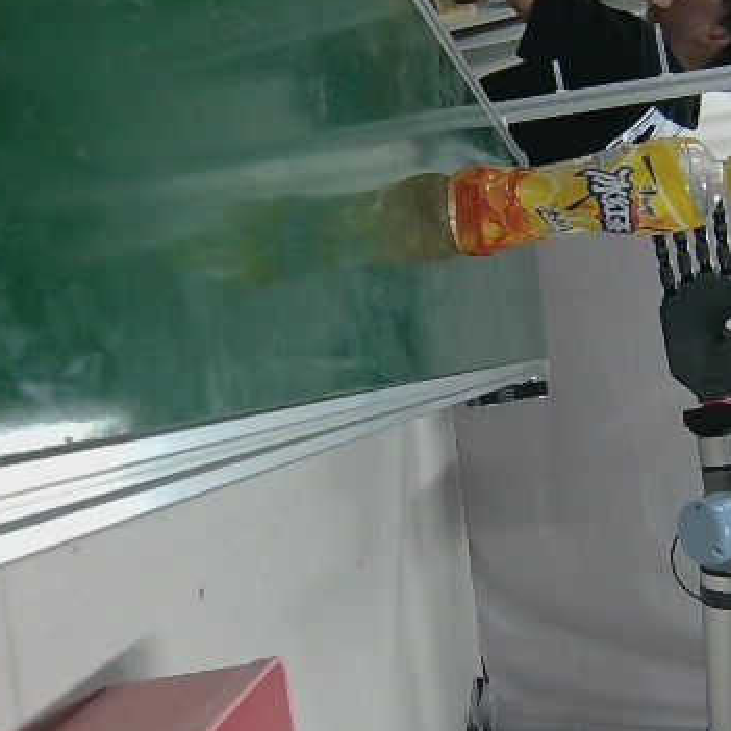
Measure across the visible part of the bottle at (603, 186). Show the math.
Real size ≈ 5.7 cm
Endpoints: (599, 154), (609, 233)
Apparent size = sqrt((609 - 599)^2 + (233 - 154)^2) = 80 px
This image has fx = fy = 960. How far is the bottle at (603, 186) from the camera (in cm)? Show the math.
Depth = focal length * real size / apparent size = 960 * 5.7 / 80 = 68.4 cm
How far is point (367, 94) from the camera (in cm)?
47.7
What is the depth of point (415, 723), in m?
1.184
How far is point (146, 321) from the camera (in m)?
0.237
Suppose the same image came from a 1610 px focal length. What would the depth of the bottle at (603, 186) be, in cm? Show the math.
Depth = focal length * real size / apparent size = 1610 * 5.7 / 80 = 114.7 cm
